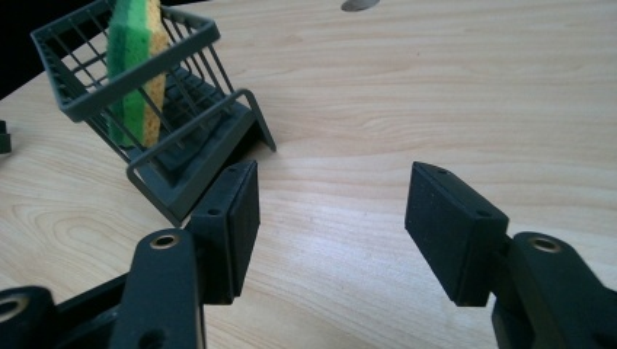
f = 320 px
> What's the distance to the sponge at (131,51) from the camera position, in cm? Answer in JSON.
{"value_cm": 17.5}
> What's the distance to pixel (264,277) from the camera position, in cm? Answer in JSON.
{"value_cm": 18.0}
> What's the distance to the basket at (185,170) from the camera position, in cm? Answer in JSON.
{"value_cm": 22.3}
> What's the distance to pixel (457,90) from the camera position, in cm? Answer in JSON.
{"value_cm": 24.0}
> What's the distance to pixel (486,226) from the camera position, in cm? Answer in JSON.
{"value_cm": 7.0}
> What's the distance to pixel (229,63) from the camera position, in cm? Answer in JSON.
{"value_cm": 38.1}
